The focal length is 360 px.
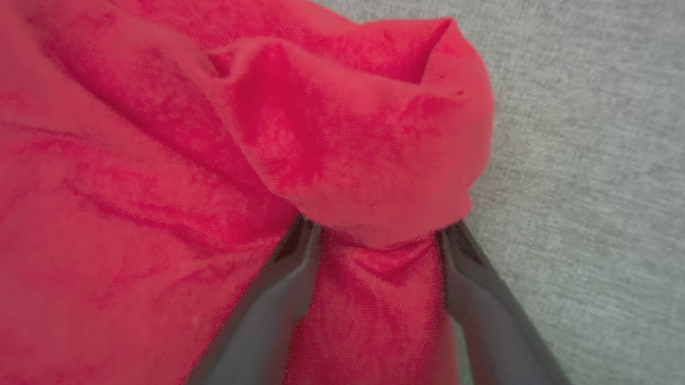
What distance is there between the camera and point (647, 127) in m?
0.08

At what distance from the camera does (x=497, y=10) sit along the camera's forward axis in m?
0.09

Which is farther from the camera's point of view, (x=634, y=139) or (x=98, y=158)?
(x=98, y=158)

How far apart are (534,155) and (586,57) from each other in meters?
0.03

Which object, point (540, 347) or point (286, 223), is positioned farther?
point (286, 223)

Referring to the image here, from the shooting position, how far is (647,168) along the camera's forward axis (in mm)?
80

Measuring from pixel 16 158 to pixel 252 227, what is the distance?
84mm

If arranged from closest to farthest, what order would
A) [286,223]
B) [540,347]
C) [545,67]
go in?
[540,347], [545,67], [286,223]

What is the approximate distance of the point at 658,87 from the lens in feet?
0.26

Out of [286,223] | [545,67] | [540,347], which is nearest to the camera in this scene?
[540,347]

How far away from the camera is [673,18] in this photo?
0.255ft

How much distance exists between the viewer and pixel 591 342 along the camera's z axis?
8.5 centimetres

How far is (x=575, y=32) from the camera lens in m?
0.08

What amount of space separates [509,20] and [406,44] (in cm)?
2.8

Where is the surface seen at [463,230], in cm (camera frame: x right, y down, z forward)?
(3.1, 1.0, 8.9)

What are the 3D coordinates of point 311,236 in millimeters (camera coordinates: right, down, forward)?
(-8, 11, 93)

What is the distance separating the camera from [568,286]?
0.283 ft

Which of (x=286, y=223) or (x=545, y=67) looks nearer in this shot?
(x=545, y=67)

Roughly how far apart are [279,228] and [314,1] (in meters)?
0.07

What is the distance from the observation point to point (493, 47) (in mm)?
89

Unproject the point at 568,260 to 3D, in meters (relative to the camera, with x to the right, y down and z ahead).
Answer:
(0.057, 0.017, 0.086)

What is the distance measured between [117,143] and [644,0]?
15.5 cm

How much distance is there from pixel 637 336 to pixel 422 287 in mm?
54
